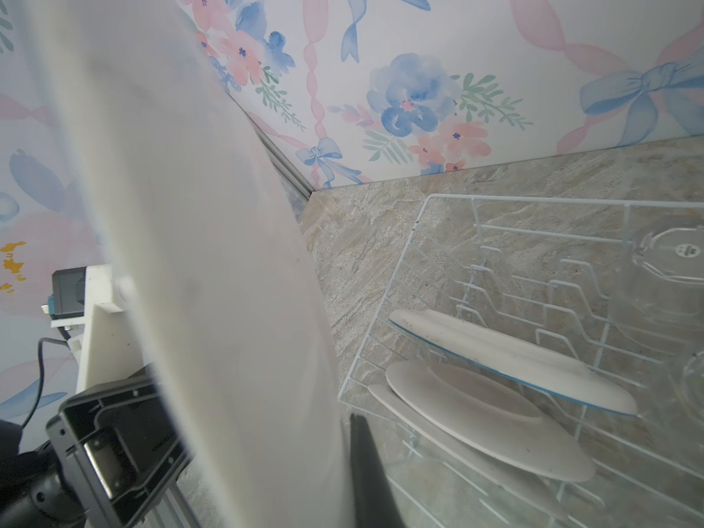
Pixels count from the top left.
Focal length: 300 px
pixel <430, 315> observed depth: 25.8 centimeters.
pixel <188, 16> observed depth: 52.8 centimeters.
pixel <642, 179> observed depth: 38.7 centimeters.
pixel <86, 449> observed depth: 13.8 centimeters.
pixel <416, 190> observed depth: 60.3 centimeters.
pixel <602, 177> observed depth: 41.4 centimeters.
